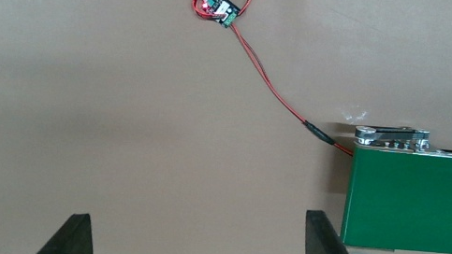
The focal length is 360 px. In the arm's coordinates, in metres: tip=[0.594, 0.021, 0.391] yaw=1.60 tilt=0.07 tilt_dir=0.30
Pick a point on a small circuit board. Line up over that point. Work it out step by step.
Small circuit board: at (217, 2)
Spot straight below the gripper: (212, 83)
Gap right in the picture ≈ 0.011 m
Gap up in the picture ≈ 0.122 m
Picture right, in the arm's axes = (cos(yaw), sin(yaw)) = (cos(1.60), sin(1.60)) = (-0.029, 1.000)
Picture up, in the arm's axes = (-sin(yaw), cos(yaw)) = (-1.000, -0.029)
Move = gap right × picture right + gap up × picture up = 0.011 × (-0.029, 1.000) + 0.122 × (-1.000, -0.029) = (-0.122, 0.007) m
Target = tip + move = (0.594, 0.021) + (-0.122, 0.007) = (0.472, 0.028) m
Length of the move = √((-0.122)² + 0.007²) = 0.122 m
Lined up before the move (within 0.02 m)? 0.122 ≥ 0.02, so no
